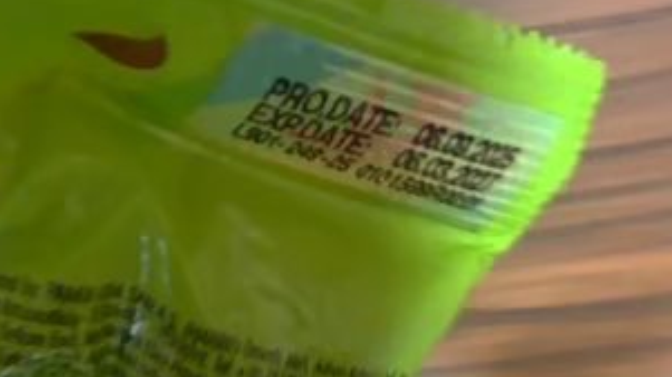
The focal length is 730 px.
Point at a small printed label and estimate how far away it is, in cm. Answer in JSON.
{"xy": [340, 114], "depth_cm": 8.3}
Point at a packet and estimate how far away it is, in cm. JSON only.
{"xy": [52, 192], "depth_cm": 8.4}
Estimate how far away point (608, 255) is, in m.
0.10
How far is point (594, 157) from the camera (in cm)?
9.4
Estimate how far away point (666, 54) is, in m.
0.09
